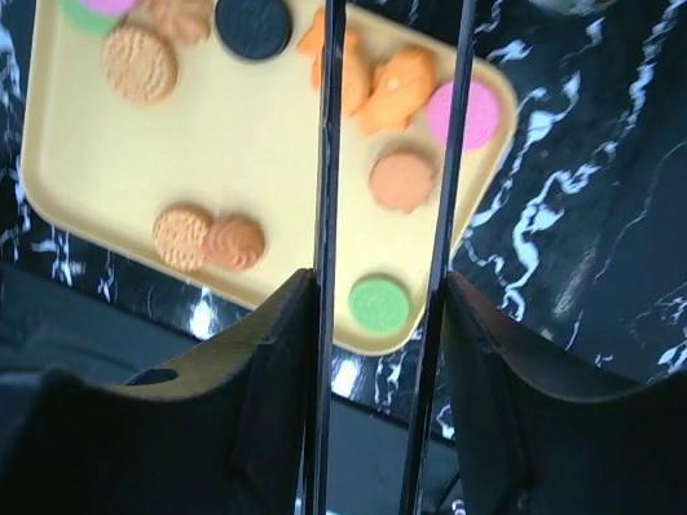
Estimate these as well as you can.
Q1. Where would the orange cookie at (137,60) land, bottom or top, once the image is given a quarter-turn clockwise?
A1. Top.

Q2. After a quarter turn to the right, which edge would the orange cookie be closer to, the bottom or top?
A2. Top.

